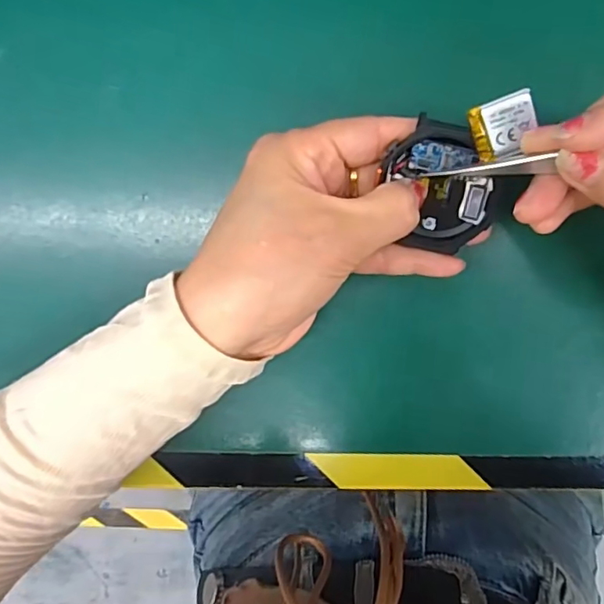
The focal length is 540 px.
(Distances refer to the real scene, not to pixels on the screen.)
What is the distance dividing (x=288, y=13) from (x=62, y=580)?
116.1 centimetres

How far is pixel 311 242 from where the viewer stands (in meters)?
0.18

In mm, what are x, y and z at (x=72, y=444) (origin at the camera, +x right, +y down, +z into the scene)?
(-81, 51, 211)

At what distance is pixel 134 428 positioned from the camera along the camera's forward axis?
0.22 metres

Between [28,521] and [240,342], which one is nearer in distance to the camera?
[240,342]

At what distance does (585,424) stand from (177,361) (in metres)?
0.20

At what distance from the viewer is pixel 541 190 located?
0.18 meters

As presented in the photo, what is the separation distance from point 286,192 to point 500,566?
0.990 feet

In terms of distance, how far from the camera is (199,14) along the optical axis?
1.037 ft

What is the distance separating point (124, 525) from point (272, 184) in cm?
107.8

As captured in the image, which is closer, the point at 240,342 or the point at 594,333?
the point at 240,342

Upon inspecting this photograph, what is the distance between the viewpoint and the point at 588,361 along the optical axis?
0.815 feet

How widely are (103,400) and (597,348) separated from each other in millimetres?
218

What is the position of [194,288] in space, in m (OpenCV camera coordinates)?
(-0.035, -0.005, 0.192)

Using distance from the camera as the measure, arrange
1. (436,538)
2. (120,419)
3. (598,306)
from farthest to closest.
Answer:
(436,538) > (598,306) > (120,419)

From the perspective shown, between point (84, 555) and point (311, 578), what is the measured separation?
930 mm

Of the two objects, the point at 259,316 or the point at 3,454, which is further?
the point at 3,454

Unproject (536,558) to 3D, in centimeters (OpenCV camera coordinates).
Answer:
(16.5, 17.8, 36.0)

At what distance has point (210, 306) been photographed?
0.618 feet

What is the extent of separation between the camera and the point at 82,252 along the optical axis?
0.864 ft

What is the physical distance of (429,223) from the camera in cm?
22.2

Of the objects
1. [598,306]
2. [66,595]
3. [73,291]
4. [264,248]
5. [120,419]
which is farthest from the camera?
[66,595]

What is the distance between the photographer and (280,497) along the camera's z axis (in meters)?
0.45
